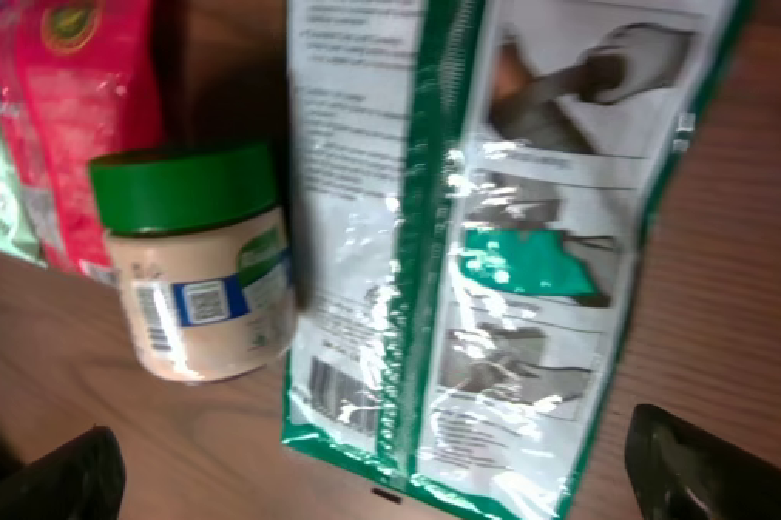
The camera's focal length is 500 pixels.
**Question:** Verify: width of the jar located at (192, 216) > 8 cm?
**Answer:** No.

